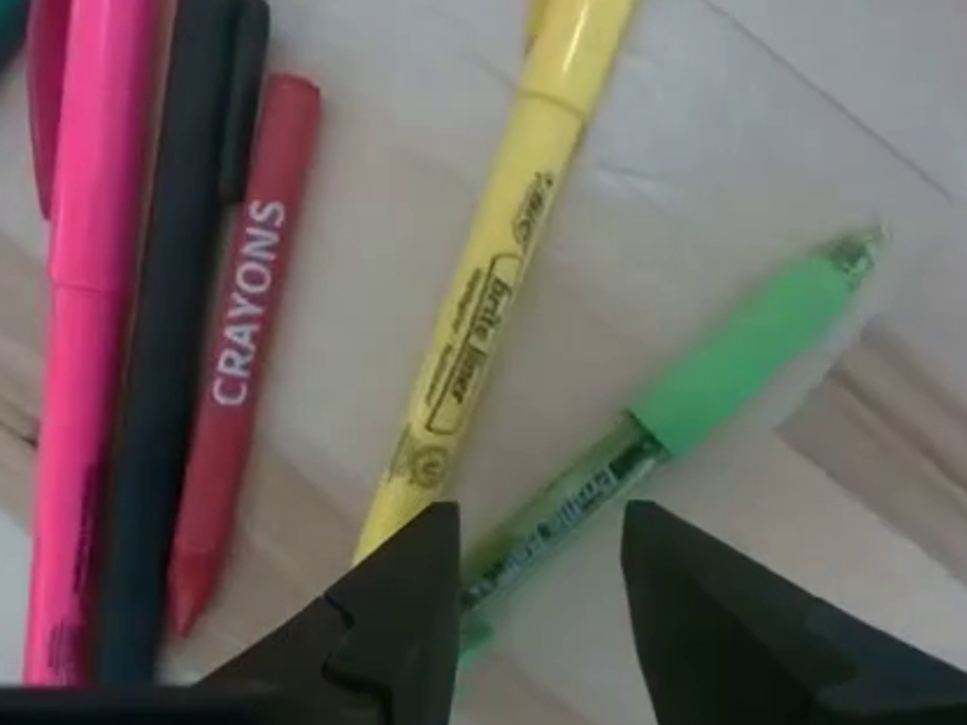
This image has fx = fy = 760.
Q: Going straight to the green pen at column 703, row 377 from the yellow highlighter at column 505, row 256, does the wrist move toward the image's right or left side?
A: Right
Q: The pink marker at column 87, row 282 is not as close as the red crayon at column 242, row 328 to which side edge of the photo, right or left?
A: Right
Q: Suppose the red crayon at column 242, row 328 was the goal and the gripper had been traveling to the right as the camera sees it. Has it overshot or stopped short?
A: Overshot
Q: In a 180-degree rotated copy of this photo, is the gripper to the left of the pink marker at column 87, row 282?
A: Yes
Q: Which way would a fan aimed from the yellow highlighter at column 505, row 256 at the green pen at column 703, row 377 push the air, left or right as seen by the camera?
A: Right
